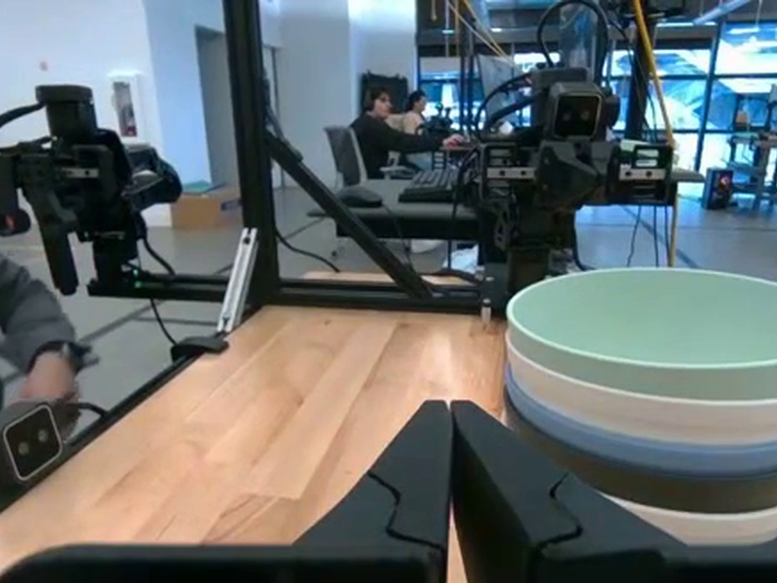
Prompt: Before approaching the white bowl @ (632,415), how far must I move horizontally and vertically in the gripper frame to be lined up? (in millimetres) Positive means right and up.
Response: (81, -58)

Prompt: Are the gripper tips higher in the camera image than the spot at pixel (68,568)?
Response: yes

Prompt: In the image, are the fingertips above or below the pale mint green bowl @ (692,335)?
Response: below

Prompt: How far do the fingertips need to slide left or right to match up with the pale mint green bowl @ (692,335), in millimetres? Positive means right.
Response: 152

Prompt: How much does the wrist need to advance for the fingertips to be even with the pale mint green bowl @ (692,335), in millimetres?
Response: 204

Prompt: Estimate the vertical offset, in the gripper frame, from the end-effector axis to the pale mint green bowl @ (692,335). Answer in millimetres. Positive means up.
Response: -63

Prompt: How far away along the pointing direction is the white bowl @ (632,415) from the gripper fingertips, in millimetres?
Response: 106

